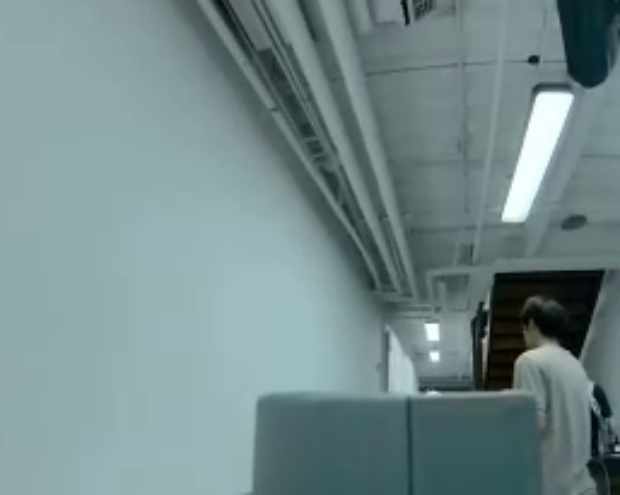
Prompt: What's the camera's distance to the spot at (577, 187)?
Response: ~2.293 m

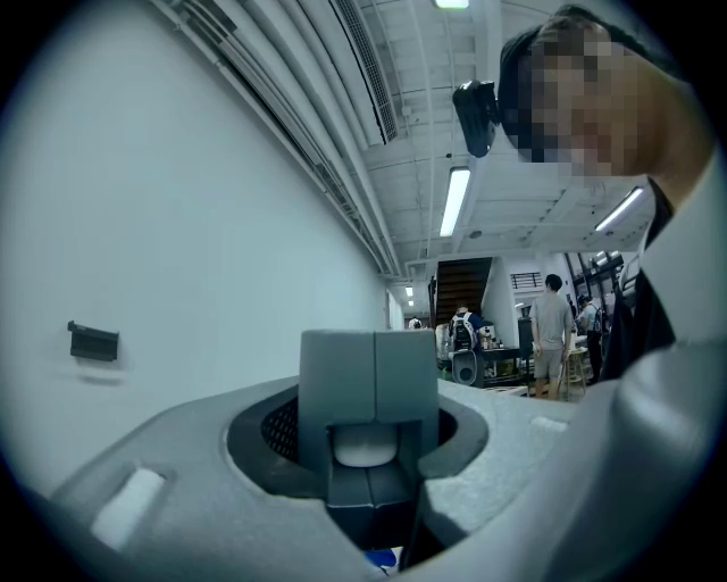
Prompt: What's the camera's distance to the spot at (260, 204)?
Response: ~0.958 m

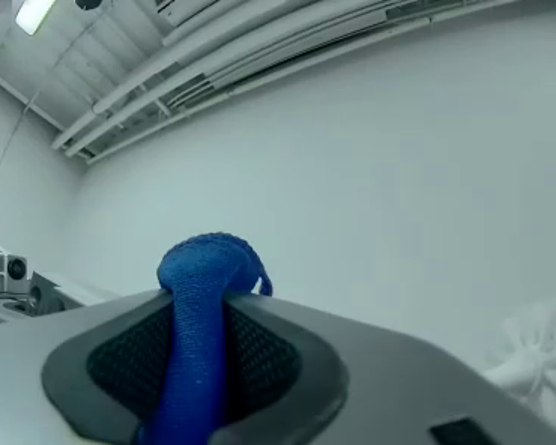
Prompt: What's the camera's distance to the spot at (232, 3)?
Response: ~0.901 m

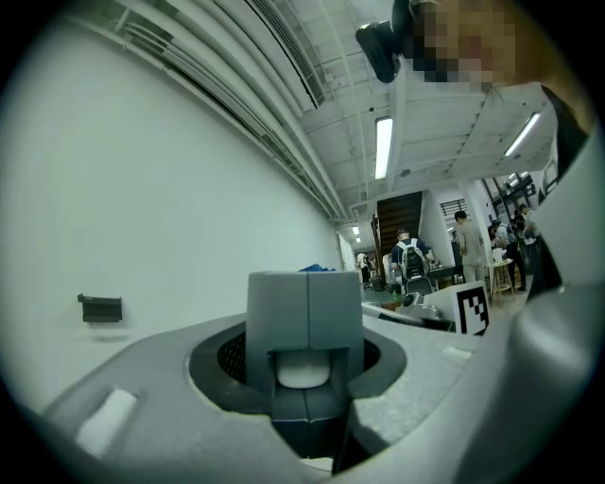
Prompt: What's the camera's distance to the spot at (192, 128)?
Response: ~0.740 m

